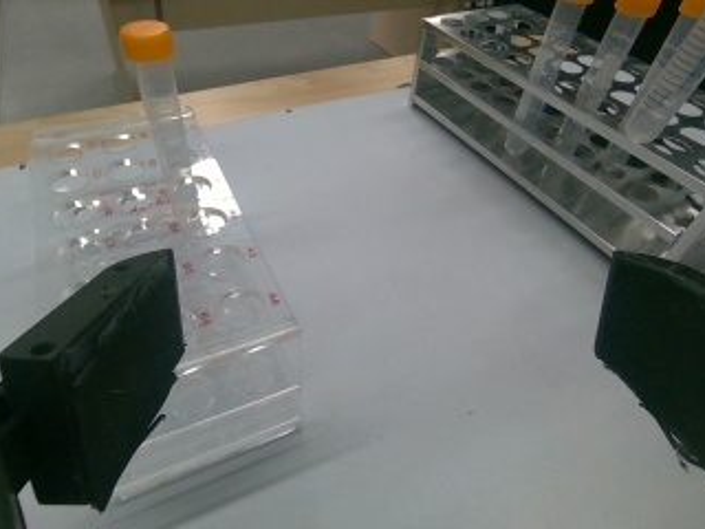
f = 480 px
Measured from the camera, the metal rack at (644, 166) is 0.273 metres away.
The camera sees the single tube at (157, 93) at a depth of 0.210 metres.
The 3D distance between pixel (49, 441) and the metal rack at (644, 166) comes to 0.304 metres.
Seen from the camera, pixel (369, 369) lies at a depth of 0.231 metres.
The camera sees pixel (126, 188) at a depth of 0.203 metres.
